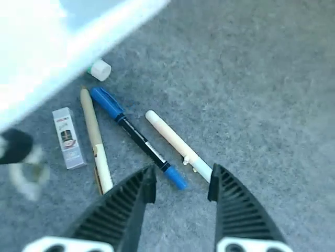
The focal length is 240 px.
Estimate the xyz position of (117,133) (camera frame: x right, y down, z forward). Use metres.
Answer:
(-0.061, 0.008, 0.250)

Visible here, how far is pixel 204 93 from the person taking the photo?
10.78 inches

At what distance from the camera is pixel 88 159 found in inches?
9.42

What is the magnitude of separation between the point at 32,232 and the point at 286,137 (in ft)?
0.91

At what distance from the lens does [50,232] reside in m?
0.22

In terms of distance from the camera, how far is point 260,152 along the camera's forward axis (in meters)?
0.26

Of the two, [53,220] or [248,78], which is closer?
[53,220]

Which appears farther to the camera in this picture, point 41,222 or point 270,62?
point 270,62

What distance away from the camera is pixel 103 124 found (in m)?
0.25

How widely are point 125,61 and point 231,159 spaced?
6.38 inches

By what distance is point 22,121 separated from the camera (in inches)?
9.48

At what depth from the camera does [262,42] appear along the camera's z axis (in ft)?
0.99

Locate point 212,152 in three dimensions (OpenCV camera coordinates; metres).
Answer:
(0.041, 0.029, 0.256)

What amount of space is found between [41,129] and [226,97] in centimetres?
20.3

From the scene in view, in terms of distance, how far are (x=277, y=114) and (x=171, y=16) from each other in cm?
17.6

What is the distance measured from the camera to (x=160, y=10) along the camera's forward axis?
0.30 meters

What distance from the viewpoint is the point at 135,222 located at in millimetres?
97

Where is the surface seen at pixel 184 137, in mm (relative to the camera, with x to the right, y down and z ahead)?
(11, 12, 257)

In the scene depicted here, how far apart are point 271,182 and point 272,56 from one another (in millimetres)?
156

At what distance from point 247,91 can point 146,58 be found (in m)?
0.13

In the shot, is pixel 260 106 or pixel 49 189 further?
pixel 260 106
